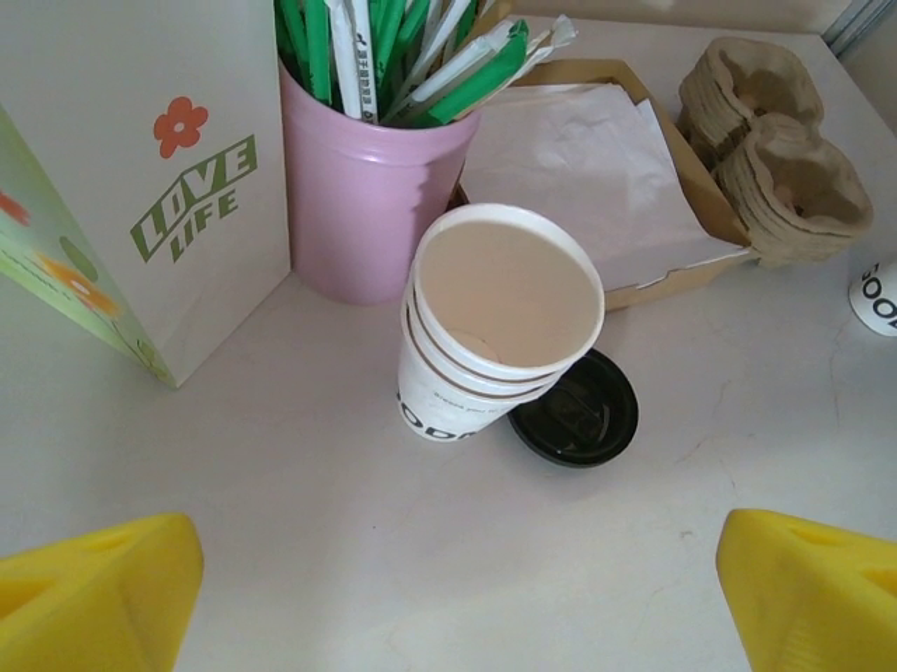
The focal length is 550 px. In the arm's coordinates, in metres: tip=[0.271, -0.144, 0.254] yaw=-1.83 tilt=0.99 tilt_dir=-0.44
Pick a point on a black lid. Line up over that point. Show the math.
Black lid: pixel (580, 423)
Spot straight below the gripper: (346, 613)
Error right in the picture ≈ 0.146 m
Error up in the picture ≈ 0.115 m
Picture right, in the arm's axes = (cos(yaw), sin(yaw)) = (cos(-1.83), sin(-1.83)) = (-0.256, -0.967)
Picture up, in the arm's axes = (-sin(yaw), cos(yaw)) = (0.967, -0.256)
Move = error right × picture right + error up × picture up = 0.146 × (-0.256, -0.967) + 0.115 × (0.967, -0.256) = (0.074, -0.171) m
New position = tip + move = (0.271, -0.144) + (0.074, -0.171) = (0.345, -0.315) m
Length of the move = √(0.074² + (-0.171)²) = 0.186 m
Lined up already (within 0.02 m)? 0.186 ≥ 0.02, so no
